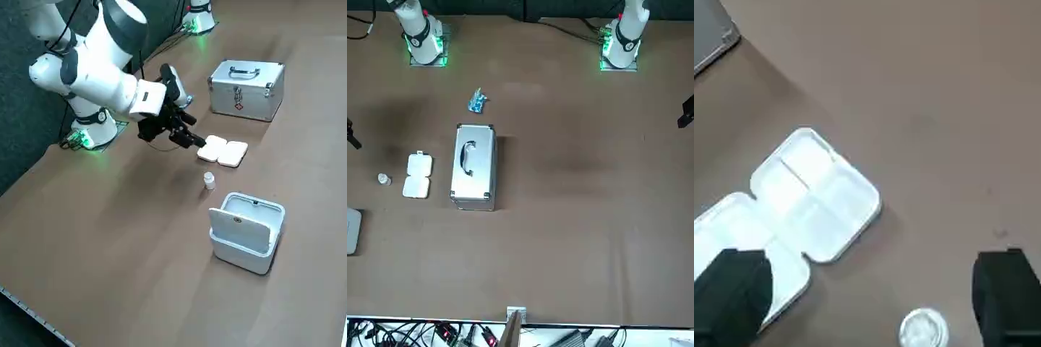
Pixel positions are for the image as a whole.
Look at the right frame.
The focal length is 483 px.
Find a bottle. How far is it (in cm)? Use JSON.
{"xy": [922, 333], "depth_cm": 31.3}
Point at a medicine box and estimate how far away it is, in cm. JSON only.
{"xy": [779, 223], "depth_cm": 40.1}
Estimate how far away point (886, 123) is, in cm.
45.2
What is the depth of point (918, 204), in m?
0.407
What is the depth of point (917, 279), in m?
0.375
